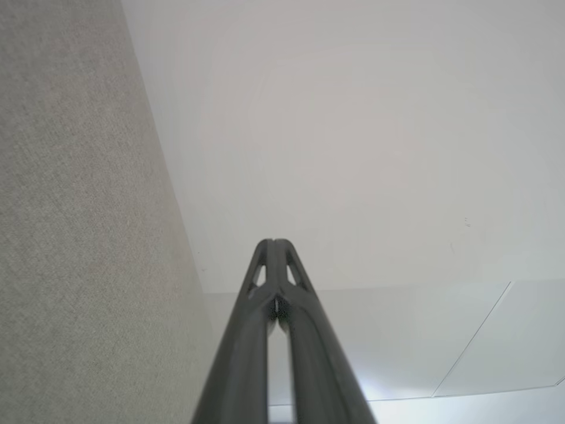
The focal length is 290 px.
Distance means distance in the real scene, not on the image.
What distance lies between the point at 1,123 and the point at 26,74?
3.9 cm

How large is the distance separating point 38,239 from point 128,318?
0.434 feet

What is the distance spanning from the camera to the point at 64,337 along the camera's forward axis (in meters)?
0.189

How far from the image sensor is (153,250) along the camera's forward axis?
33.2cm

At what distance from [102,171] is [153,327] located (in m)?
0.190

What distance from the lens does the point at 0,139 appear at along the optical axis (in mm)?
144

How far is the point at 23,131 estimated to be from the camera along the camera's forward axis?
6.28 inches

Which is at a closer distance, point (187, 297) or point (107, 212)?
point (107, 212)

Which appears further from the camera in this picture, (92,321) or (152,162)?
(152,162)

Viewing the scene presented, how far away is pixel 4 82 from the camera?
0.480 feet

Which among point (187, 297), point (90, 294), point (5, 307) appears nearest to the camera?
point (5, 307)

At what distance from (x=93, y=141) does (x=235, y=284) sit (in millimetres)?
621

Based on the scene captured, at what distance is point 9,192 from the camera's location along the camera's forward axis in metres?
0.149

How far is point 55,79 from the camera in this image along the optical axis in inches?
7.32

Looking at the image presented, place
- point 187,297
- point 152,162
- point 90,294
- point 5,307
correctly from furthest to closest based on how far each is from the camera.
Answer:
1. point 187,297
2. point 152,162
3. point 90,294
4. point 5,307

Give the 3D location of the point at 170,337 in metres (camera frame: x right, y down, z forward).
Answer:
(-0.150, 0.168, 0.384)

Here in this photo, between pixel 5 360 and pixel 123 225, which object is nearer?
pixel 5 360

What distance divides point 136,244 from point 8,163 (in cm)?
15.5

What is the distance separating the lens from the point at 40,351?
17.0cm

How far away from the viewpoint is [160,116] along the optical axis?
21.23 inches

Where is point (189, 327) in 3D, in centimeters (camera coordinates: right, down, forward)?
(-15.5, 19.2, 47.9)

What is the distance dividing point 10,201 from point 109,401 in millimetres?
189

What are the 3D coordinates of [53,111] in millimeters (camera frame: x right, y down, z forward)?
(-154, -67, 183)
